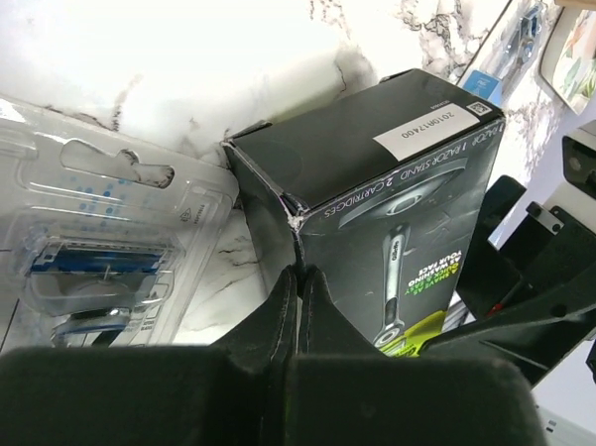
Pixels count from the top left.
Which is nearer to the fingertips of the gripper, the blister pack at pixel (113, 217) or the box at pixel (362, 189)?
The box.
